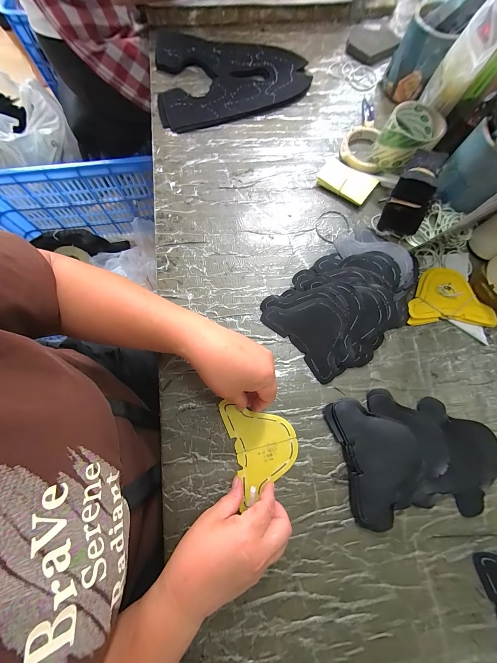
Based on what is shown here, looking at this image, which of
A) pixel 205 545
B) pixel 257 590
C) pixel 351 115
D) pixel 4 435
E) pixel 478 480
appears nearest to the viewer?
pixel 4 435

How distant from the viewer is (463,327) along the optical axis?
0.378 meters

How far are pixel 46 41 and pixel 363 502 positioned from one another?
3.549 ft

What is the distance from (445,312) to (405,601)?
37.0 centimetres

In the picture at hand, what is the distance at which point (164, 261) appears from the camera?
1.275 feet

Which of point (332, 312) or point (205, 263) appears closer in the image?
point (332, 312)

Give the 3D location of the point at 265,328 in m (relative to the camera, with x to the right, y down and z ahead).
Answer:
(0.026, -0.004, 0.372)

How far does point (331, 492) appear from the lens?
1.035 feet

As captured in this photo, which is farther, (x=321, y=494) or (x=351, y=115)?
(x=351, y=115)

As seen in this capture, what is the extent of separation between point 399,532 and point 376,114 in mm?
705

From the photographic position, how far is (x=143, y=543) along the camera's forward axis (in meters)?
0.296

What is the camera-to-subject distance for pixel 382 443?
319 mm

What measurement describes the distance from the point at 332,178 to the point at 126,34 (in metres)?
0.621

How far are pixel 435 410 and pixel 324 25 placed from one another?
2.697ft

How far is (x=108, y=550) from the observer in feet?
0.666

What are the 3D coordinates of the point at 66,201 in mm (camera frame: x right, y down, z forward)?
(-537, -381, 732)

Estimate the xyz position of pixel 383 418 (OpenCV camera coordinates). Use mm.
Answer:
(178, 116, 330)

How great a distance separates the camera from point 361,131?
460 millimetres

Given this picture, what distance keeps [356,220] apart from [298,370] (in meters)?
0.281

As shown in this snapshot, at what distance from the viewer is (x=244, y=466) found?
316mm

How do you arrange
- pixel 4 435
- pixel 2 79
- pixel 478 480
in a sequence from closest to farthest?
pixel 4 435 < pixel 478 480 < pixel 2 79

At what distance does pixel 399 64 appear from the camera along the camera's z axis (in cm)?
46.6
